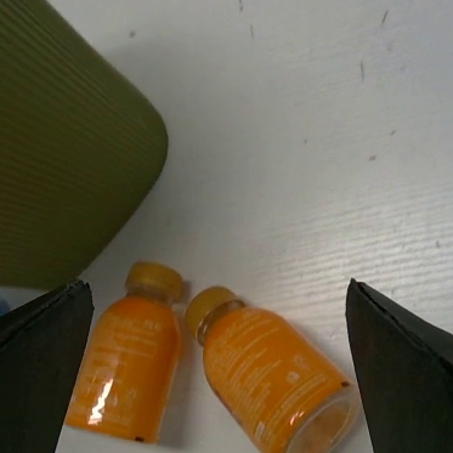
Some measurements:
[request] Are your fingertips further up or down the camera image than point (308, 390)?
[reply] Up.
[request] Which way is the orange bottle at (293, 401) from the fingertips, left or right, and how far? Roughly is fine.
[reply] 3 cm right.
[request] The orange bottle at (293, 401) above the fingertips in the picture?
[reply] No.
